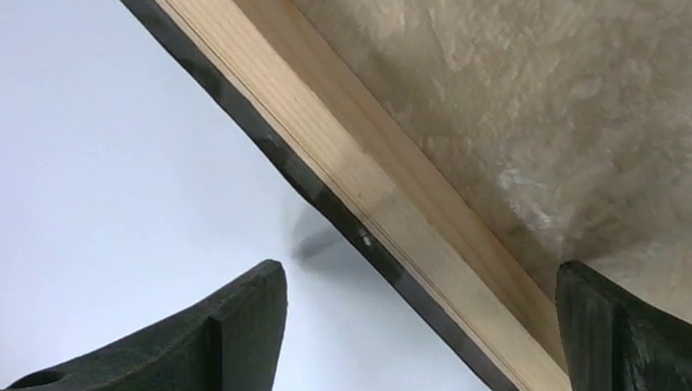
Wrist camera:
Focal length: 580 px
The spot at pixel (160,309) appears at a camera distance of 21.7 centimetres.
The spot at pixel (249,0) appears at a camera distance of 12.6 centimetres.
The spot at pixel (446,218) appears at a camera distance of 13.9 centimetres.
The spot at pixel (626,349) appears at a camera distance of 9.1 centimetres.
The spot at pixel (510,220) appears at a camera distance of 14.9 centimetres.
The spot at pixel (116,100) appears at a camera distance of 17.5 centimetres.
